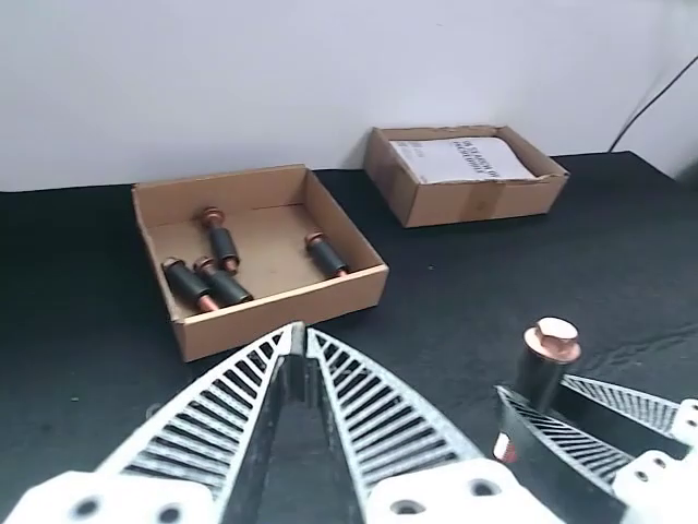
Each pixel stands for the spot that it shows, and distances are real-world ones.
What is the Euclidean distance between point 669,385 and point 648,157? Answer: 476 mm
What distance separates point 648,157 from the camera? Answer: 731 mm
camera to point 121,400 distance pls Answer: 290 mm
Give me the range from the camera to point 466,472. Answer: 77 mm
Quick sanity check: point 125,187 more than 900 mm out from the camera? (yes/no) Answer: no
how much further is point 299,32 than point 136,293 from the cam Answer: 69 mm
